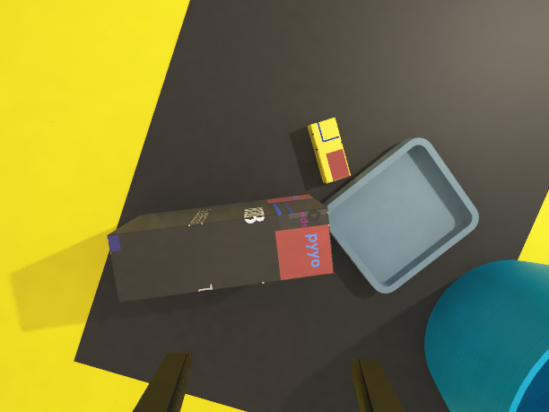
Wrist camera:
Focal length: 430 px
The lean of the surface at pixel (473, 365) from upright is 5°.
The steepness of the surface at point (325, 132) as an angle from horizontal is 0°.
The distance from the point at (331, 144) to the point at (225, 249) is 140 mm.
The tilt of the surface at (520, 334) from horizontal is 86°.
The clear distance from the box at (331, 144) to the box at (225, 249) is 18 mm.
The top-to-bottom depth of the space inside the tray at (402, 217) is 13 mm.
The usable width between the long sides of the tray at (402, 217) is 91 mm.
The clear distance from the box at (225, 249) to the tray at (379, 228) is 9 mm.
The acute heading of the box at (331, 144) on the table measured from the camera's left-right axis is 73°.
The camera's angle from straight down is 8°.
